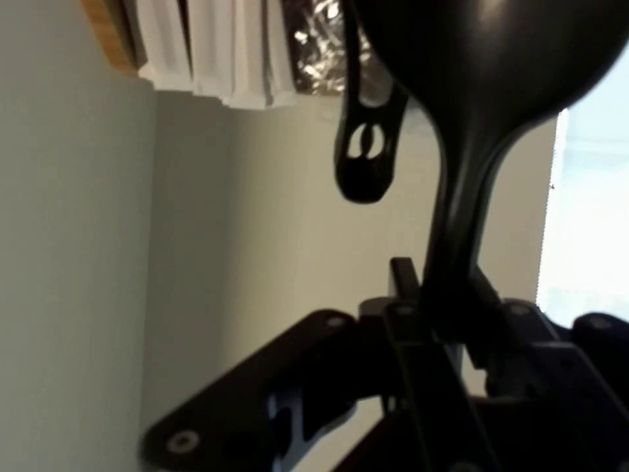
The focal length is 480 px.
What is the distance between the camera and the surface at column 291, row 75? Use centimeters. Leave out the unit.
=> 20.1
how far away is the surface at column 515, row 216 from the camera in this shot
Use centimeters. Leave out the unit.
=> 74.9
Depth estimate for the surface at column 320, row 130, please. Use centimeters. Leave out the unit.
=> 80.5
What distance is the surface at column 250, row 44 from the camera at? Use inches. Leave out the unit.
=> 7.4
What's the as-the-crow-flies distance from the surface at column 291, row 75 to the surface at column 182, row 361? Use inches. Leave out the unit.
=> 31.4
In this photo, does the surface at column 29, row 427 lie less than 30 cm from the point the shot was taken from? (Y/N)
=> N
